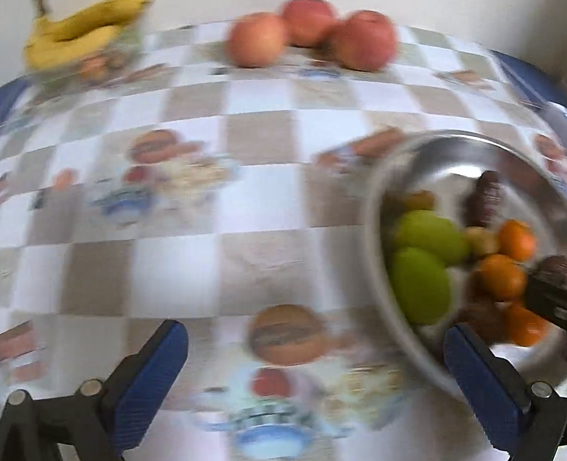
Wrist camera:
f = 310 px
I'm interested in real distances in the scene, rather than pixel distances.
I'd like to know the distance between the spot at pixel (99, 247) and the spot at pixel (252, 181). Answer in a sentence. Answer: I get 0.140 meters.
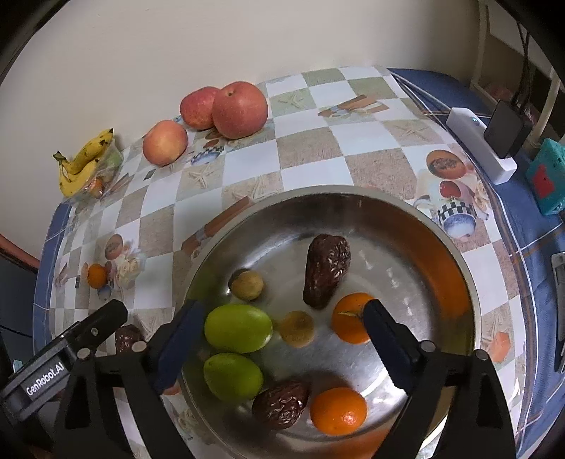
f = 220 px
I'd like to know the distance between the spot at pixel (165, 138) and the spot at pixel (393, 74). Answer in a sentence. Answer: I get 0.398 meters.
